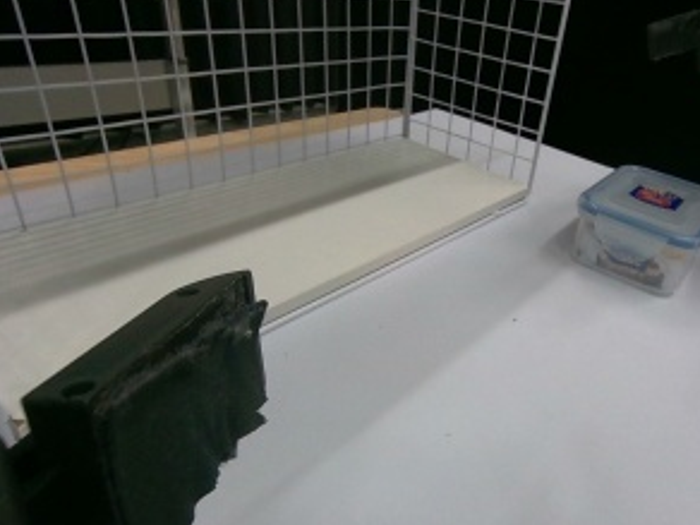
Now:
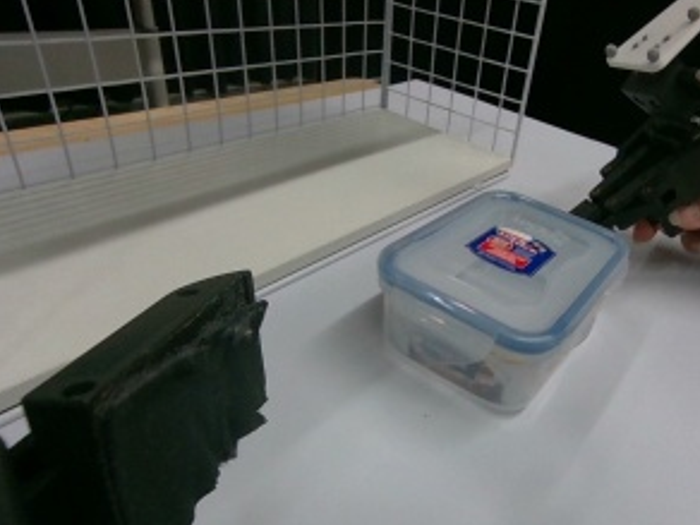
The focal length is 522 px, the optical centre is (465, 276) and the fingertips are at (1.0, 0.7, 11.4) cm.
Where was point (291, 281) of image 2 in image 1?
[315, 307]
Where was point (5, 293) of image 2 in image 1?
[58, 315]
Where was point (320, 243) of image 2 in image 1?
[342, 270]
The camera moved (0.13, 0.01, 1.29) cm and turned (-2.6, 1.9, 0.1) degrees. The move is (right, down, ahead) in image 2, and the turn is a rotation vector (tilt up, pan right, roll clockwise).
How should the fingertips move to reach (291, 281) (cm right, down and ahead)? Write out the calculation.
Same point in image 1: (315, 307)
Lens distortion: small
Without the rotation = (315, 307) rotated by (2.6, -1.9, -0.1) degrees = (296, 284)
Shift in x = 296 - 291 = 5 px, too small to triangulate
Depth by eye ~ 29.0 cm
Right of the camera = (x - centre x) * depth / focal length = (291 - 465) * 29.0 / 522 = -9.7 cm
Down from the camera = (y - centre y) * depth / focal length = (281 - 276) * 29.0 / 522 = 0.3 cm
From the fingertips = (right, down, depth) - fingertips = (-9.7, 0.3, 29.0) - (1.0, 0.7, 11.4) = (-10.7, -0.4, 17.6) cm
Is that point where the fingertips would close? no
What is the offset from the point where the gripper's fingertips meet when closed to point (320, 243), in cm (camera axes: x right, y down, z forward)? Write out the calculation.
Same point in image 1: (342, 270)
Lens distortion: small
Without the rotation = (342, 270) rotated by (2.6, -1.9, -0.1) degrees = (323, 246)
Shift in x = 323 - 320 = 3 px, too small to triangulate
Depth by eye ~ 30.5 cm
Right of the camera = (x - centre x) * depth / focal length = (320 - 465) * 30.5 / 522 = -8.5 cm
Down from the camera = (y - centre y) * depth / focal length = (243 - 276) * 30.5 / 522 = -1.9 cm
From the fingertips = (right, down, depth) - fingertips = (-8.5, -1.9, 30.5) - (1.0, 0.7, 11.4) = (-9.5, -2.6, 19.1) cm
Is that point where the fingertips would close? no
